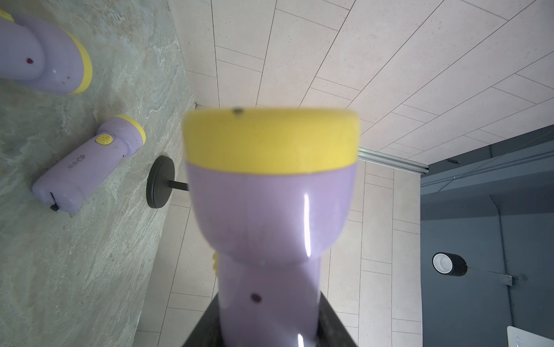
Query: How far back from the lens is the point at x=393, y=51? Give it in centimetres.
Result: 39.8 centimetres
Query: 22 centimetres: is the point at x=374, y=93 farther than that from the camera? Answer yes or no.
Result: yes
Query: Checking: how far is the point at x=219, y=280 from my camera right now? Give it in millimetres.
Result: 69 millimetres
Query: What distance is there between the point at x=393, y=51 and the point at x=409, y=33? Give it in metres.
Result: 0.037 metres
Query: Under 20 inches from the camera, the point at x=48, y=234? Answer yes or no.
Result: yes
